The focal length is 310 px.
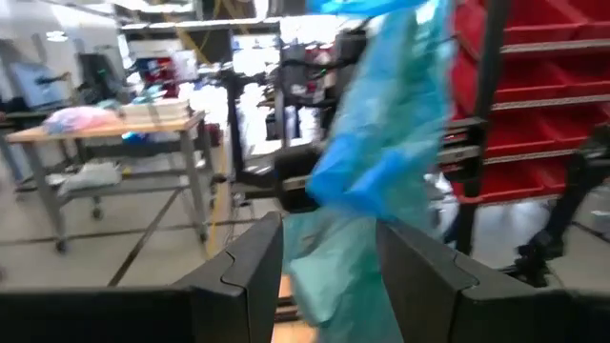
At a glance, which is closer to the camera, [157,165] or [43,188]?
[43,188]

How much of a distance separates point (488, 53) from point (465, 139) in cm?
45.4

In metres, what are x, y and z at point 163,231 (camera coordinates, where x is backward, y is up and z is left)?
(-2.825, -0.517, 1.324)

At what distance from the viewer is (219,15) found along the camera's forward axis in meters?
4.62

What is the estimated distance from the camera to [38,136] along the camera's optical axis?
2148 millimetres

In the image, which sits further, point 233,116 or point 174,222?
point 174,222

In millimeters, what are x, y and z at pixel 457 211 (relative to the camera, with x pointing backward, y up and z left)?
(-757, -89, -370)

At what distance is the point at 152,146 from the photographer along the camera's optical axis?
9.754ft

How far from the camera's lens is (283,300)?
0.87 m

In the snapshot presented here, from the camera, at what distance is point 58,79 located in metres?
3.07

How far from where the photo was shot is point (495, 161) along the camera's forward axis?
2056 mm

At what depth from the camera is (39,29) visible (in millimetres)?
3497

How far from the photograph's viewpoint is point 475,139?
271mm

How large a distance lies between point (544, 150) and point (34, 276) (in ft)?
12.26

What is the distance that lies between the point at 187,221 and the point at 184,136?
100.6 cm

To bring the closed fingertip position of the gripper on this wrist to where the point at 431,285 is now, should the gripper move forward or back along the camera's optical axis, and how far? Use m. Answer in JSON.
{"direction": "back", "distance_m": 0.040}

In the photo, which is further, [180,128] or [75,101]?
[75,101]

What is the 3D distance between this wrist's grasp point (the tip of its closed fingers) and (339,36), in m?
0.25

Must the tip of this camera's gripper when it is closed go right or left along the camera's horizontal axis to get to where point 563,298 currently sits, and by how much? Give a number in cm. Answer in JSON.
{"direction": "right", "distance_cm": 2.3}

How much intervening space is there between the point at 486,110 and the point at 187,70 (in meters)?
4.90

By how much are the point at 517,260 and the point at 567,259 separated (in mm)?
1754

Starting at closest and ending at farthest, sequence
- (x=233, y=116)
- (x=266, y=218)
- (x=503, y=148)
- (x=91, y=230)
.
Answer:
(x=266, y=218) < (x=233, y=116) < (x=503, y=148) < (x=91, y=230)

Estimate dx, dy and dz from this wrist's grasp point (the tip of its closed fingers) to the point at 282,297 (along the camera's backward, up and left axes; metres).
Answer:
(-0.765, -0.330, 0.081)

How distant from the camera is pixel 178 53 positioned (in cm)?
472.9

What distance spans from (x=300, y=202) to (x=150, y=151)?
3.11 metres

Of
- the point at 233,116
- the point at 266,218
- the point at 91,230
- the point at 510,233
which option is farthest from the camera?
the point at 91,230

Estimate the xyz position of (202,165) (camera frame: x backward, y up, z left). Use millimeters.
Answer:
(-2993, 91, 1018)
